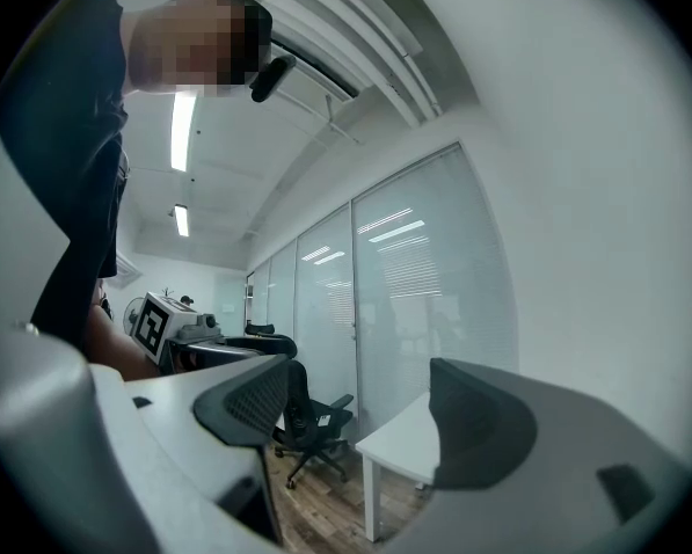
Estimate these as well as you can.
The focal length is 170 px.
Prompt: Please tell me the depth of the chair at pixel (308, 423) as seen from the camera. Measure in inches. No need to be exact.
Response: 36

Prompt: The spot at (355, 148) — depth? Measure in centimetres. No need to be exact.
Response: 172

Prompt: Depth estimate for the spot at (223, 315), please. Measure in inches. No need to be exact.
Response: 154

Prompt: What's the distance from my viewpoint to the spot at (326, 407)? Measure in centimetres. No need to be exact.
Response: 114

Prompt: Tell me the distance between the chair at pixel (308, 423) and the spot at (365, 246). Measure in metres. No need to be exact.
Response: 1.35

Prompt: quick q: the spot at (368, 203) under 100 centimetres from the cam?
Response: no

